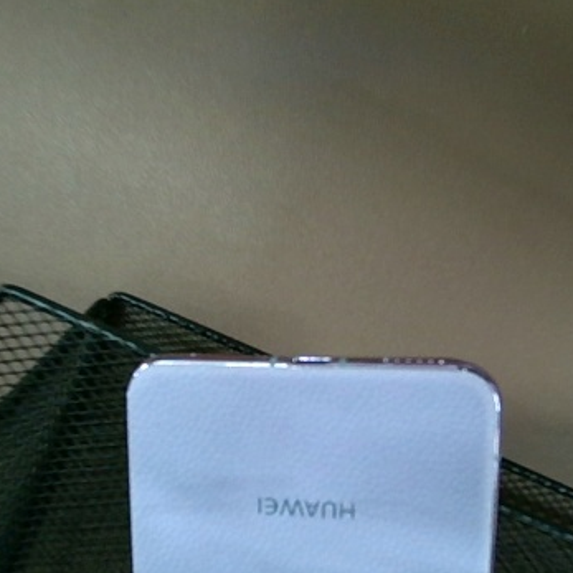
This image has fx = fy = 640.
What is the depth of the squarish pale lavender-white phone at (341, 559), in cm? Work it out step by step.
Physical size ≈ 7.0 cm
Edge pixels: (133, 554), (493, 563)
Size in pixels = √((493 - 133)² + (563 - 554)²) = 360 px
Depth = focal length × physical size / size in pixels = 640 × 7.0 / 360 = 12.4 cm
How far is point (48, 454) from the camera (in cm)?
21.8
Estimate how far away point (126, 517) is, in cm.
22.4
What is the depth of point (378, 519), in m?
0.120
